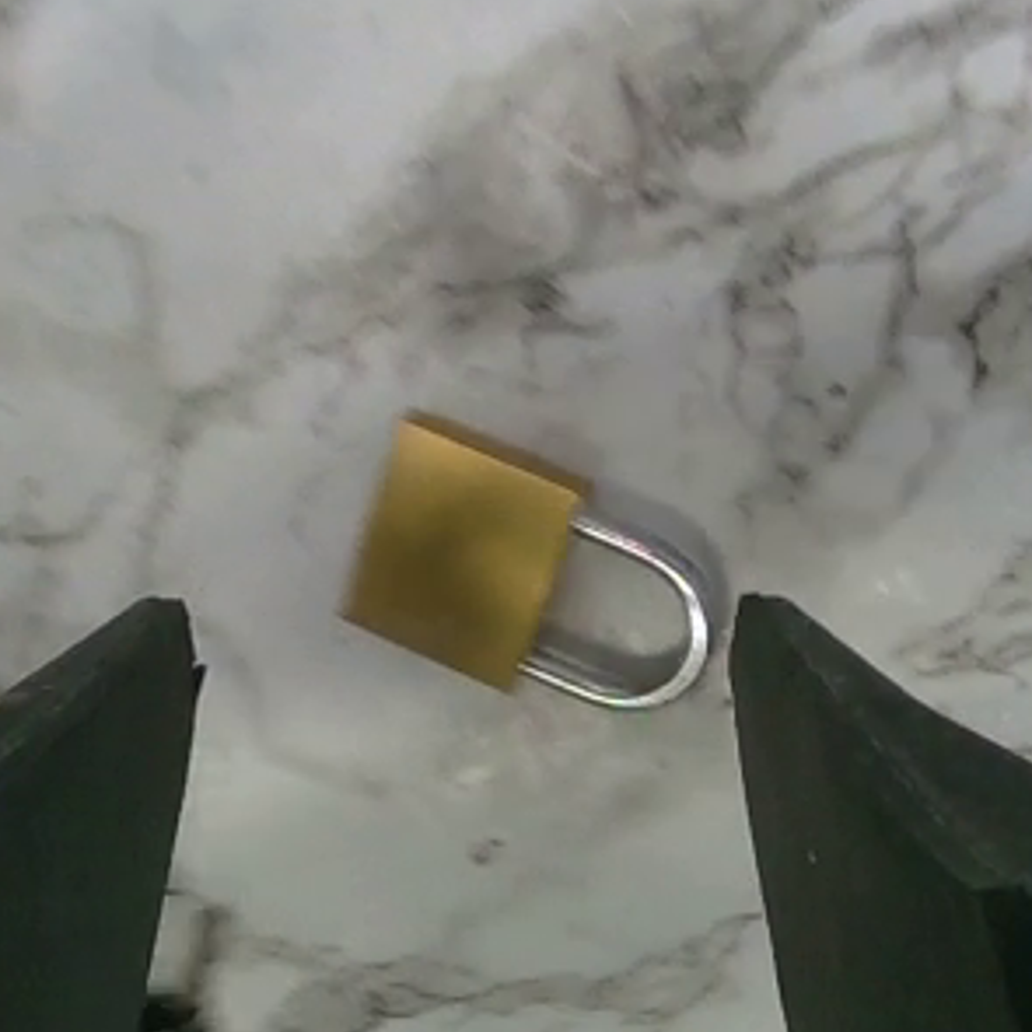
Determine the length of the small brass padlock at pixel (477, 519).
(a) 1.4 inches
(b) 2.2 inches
(b) 2.2 inches
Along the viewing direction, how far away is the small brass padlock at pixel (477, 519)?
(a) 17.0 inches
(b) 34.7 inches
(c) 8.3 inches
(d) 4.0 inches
(c) 8.3 inches
